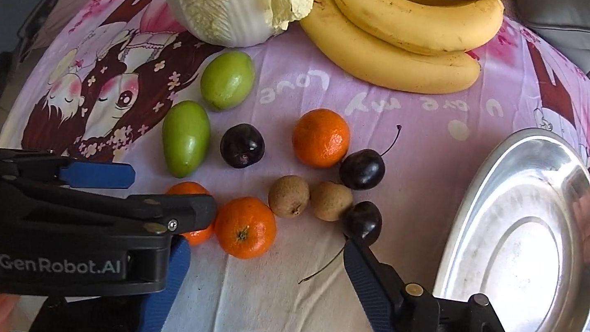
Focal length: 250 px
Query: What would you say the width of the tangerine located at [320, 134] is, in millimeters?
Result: 34 mm
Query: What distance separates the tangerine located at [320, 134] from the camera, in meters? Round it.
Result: 0.14 m
